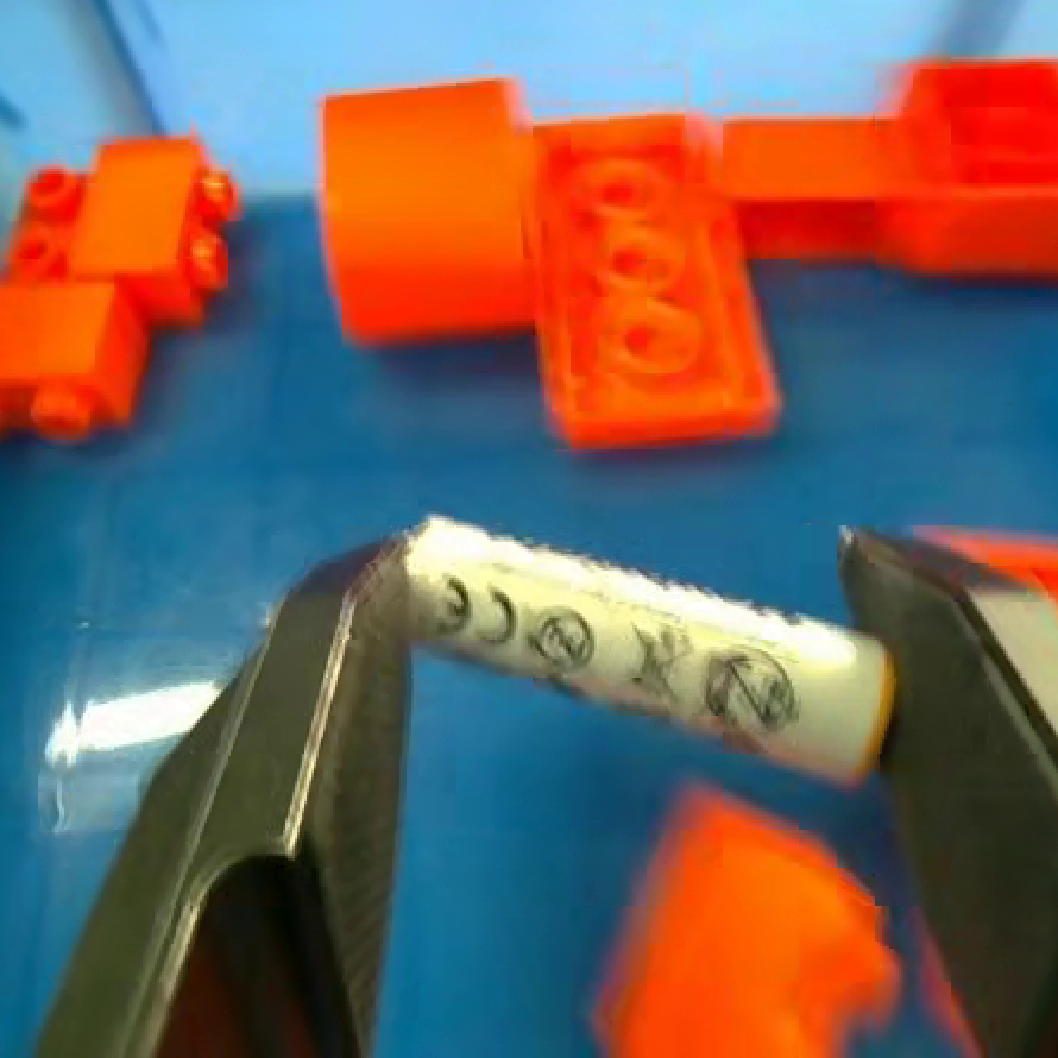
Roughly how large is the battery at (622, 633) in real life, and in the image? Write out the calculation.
Actual span ≈ 4.9 cm
Endpoints: (408, 564), (887, 719)
Apparent span = sqrt((887 - 408)^2 + (719 - 564)^2) = 503 px
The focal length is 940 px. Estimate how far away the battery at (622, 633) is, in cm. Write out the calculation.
Depth = focal length * actual span / apparent span = 940 * 4.9 / 503 = 9.2 cm
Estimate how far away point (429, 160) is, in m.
0.151
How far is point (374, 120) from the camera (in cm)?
15.5
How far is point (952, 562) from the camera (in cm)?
8.7
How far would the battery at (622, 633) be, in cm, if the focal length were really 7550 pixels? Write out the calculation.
Depth = focal length * actual span / apparent span = 7550 * 4.9 / 503 = 73.5 cm
